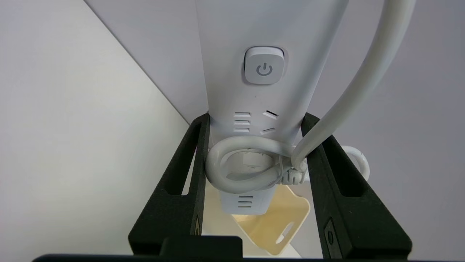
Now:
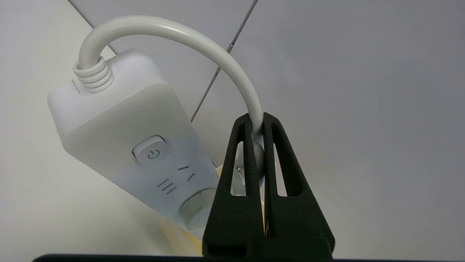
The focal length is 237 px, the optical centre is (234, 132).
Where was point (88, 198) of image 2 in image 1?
[106, 190]
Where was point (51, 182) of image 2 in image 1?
[73, 175]
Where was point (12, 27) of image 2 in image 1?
[36, 30]
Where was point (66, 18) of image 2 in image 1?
[84, 21]
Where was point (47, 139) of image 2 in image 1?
[69, 135]
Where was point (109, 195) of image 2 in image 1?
[125, 188]
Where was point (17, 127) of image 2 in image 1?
[43, 123]
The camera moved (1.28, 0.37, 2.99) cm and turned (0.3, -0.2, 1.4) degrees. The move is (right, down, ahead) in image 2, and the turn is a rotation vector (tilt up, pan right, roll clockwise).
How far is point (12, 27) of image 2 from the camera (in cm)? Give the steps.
Same point in image 1: (36, 30)
Lens distortion: small
Corrected for the turn = (36, 30) rotated by (-0.3, 0.2, -1.4) degrees = (35, 37)
Shift in x = 35 - 12 = 23 px
Pixels from centre = 35 - 234 = -199 px
Depth = (focal length * move right - pixels from centre * move ahead) / shift = (237 * 1.28 - (-199) * 2.99) / 23 = (303.36 - (-595.01)) / 23 = 898.37 / 23 = 39.1 cm
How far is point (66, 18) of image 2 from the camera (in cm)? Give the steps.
Same point in image 1: (84, 21)
Lens distortion: small
Corrected for the turn = (84, 21) rotated by (-0.3, 0.2, -1.4) degrees = (83, 26)
Shift in x = 83 - 66 = 17 px
Pixels from centre = 83 - 234 = -151 px
Depth = (focal length * move right - pixels from centre * move ahead) / shift = (237 * 1.28 - (-151) * 2.99) / 17 = (303.36 - (-451.49)) / 17 = 754.85 / 17 = 44.4 cm
